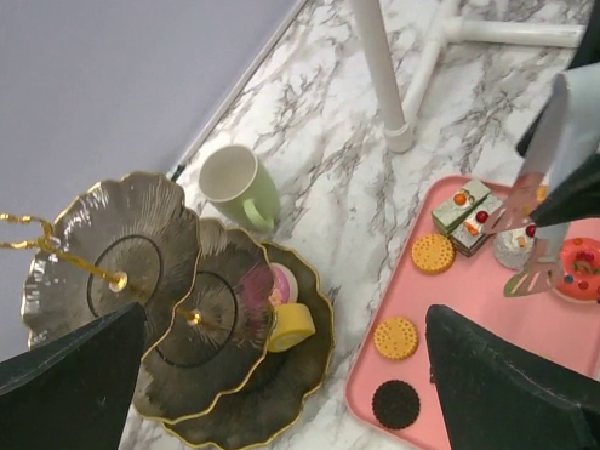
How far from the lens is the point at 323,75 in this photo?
73.8 cm

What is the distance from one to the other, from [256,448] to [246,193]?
0.950ft

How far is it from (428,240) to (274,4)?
1.646 ft

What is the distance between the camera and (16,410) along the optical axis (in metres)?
0.08

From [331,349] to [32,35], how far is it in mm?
484

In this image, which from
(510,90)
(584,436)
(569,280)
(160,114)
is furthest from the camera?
(160,114)

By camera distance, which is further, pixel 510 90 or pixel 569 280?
pixel 510 90

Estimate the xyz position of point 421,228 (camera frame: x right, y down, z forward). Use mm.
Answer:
(144, 5, 566)

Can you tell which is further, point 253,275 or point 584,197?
point 253,275

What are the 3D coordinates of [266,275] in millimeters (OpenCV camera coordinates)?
(-32, 49, 450)

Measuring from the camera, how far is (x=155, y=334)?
1.078ft

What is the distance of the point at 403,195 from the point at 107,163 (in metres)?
0.41

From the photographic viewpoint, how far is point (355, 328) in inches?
21.36

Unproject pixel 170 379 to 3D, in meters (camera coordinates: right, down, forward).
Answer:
(-0.125, 0.149, 0.451)

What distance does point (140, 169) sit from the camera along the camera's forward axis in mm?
721

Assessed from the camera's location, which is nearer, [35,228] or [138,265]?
[138,265]

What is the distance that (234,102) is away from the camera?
2.555 feet

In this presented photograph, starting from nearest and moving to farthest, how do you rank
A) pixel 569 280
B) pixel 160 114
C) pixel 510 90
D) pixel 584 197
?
pixel 584 197 < pixel 569 280 < pixel 510 90 < pixel 160 114

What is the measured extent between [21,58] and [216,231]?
0.994ft

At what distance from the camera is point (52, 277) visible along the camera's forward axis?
1.268 ft

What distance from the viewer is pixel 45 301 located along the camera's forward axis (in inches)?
15.01

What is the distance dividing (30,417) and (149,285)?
29.0 cm

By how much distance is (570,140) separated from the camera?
241mm
